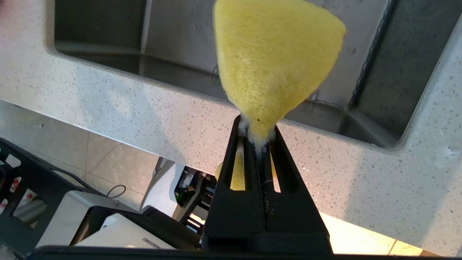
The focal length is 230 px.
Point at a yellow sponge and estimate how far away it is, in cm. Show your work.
Position in the image: (279, 35)
Opposite edges: (219, 71), (330, 71)
Apparent size = 330 − 219 = 111 px
Physical size ≈ 4.7 cm
Distance = focal length × physical size ÷ apparent size = 230 × 4.7 ÷ 111 = 9.7 cm
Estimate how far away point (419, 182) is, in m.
0.265
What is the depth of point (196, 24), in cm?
49.3
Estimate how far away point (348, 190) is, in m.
0.286
